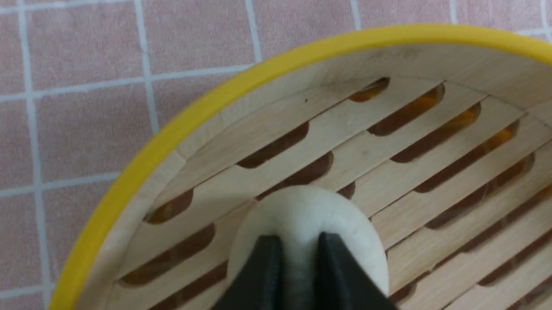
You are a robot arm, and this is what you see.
distance camera the surface at (315,246)
Measure in cm. Leave out the unit.
11.0
Need to know if the surface at (122,152) is further from the camera than the surface at (234,194).
Yes
Which one's further back, the surface at (305,117) or the surface at (115,77)?
surface at (115,77)
Please report the distance between the lens and the surface at (296,92). Measure in cm. Leave out the unit.
15.5
Estimate depth: the surface at (306,184). Measure in cm. Leave out the unit.
14.9
Work out how far the surface at (306,184) is from the surface at (122,152). Measure in cm. Leave out the unit.
7.9
So how far is the surface at (234,194) from the surface at (115,77) in cm? Leave out the unit.
7.9
